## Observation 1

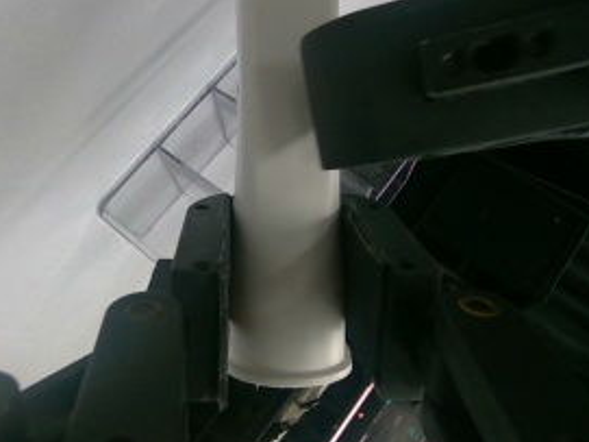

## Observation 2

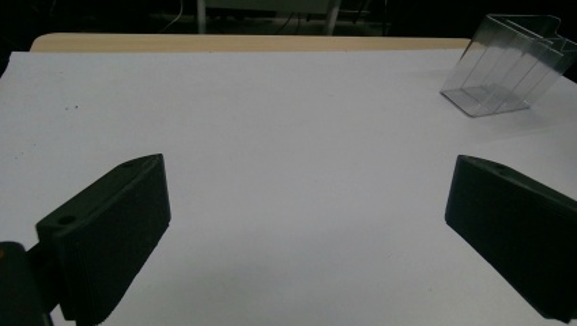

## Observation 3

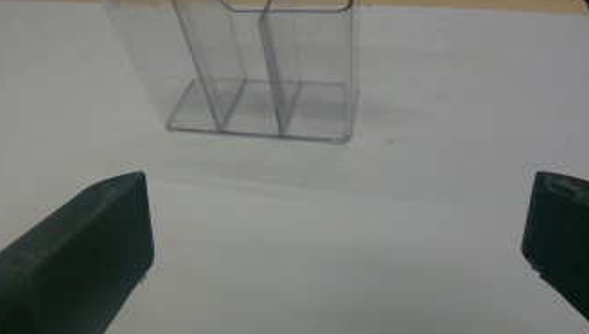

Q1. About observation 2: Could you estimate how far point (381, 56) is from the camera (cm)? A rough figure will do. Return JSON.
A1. {"value_cm": 46}

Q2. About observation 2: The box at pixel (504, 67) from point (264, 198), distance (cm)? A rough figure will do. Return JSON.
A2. {"value_cm": 32}

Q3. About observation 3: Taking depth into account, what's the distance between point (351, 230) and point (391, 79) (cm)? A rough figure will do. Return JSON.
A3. {"value_cm": 13}

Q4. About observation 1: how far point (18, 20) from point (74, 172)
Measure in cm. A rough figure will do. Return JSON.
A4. {"value_cm": 7}

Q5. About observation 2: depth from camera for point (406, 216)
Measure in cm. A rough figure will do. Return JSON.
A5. {"value_cm": 24}

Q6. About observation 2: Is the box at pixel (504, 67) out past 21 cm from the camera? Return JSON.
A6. {"value": true}

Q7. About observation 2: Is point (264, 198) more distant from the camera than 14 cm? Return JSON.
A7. {"value": true}

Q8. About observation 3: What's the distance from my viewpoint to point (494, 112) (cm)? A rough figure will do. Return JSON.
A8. {"value_cm": 24}

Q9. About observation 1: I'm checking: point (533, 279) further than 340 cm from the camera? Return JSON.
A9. {"value": false}

